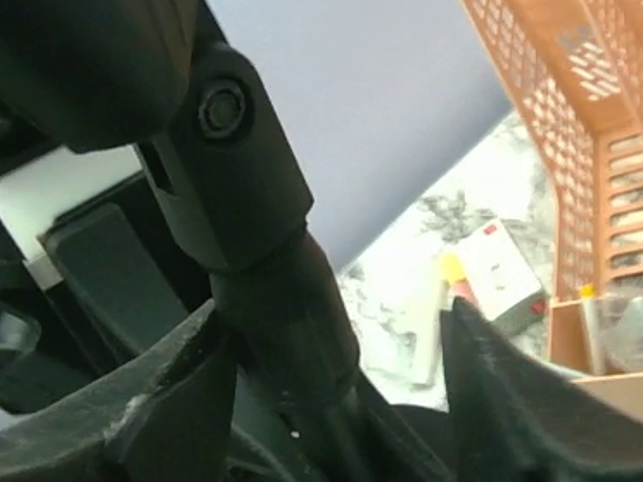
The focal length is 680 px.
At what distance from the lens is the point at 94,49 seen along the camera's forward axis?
7.3cm

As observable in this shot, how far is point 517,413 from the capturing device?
0.081 m

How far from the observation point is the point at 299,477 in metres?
0.166

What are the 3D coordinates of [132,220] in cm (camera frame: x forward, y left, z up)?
(19.4, 5.3, 0.6)

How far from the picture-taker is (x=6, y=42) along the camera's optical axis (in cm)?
6.7

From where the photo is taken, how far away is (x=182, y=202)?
0.114m

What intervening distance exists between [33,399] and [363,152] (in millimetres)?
561

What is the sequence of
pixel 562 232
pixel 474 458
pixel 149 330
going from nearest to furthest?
pixel 474 458, pixel 149 330, pixel 562 232

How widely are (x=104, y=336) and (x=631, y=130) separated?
589 mm

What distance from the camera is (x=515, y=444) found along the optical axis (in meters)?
0.072

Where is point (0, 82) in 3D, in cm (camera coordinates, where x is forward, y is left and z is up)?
(7.1, 3.3, 1.6)

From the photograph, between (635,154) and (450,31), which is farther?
(450,31)

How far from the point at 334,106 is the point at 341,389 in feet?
2.158

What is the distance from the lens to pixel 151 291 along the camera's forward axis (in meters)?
0.189

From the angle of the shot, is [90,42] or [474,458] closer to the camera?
[90,42]

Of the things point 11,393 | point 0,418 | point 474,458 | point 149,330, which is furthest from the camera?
point 0,418

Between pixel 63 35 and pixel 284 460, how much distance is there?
0.123 meters

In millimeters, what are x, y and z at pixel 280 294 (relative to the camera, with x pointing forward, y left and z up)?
(127, 7, -10)

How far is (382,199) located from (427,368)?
0.922 feet

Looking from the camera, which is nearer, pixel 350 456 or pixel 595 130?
pixel 350 456

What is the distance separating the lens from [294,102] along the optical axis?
766 mm

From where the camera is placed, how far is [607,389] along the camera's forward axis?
43.1cm
